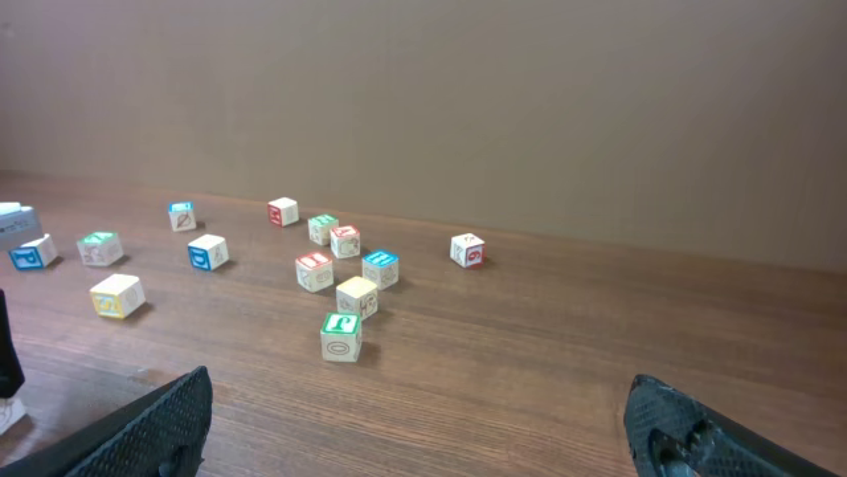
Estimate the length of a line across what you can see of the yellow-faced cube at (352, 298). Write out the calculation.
Physical size: about 3.8 cm
Endpoints: (336, 298), (376, 298)
Size in the image = 376 - 336 = 40 px
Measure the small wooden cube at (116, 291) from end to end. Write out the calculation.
Physical size: about 4.5 cm
Endpoints: (111, 275), (124, 317)
Size in the image = sqrt((124 - 111)^2 + (317 - 275)^2) = 44 px
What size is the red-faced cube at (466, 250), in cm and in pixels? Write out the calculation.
Physical size: about 4.0 cm
Endpoints: (451, 250), (485, 250)
Size in the image = 485 - 451 = 34 px
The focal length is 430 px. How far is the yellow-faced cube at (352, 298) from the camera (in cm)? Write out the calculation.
Depth = focal length * physical size / size in the image = 430 * 3.8 / 40 = 40.9 cm
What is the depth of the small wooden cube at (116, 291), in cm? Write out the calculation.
Depth = focal length * physical size / size in the image = 430 * 4.5 / 44 = 44.0 cm
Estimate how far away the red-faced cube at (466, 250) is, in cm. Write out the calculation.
Depth = focal length * physical size / size in the image = 430 * 4.0 / 34 = 50.6 cm
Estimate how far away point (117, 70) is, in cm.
67.0
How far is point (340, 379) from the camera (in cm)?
34.8
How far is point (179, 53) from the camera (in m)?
0.633
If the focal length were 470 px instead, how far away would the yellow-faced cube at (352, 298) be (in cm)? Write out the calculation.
Depth = focal length * physical size / size in the image = 470 * 3.8 / 40 = 44.6 cm
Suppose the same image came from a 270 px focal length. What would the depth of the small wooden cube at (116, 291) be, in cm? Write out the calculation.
Depth = focal length * physical size / size in the image = 270 * 4.5 / 44 = 27.6 cm
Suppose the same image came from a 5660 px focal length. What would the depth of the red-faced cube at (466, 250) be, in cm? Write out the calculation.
Depth = focal length * physical size / size in the image = 5660 * 4.0 / 34 = 665.9 cm
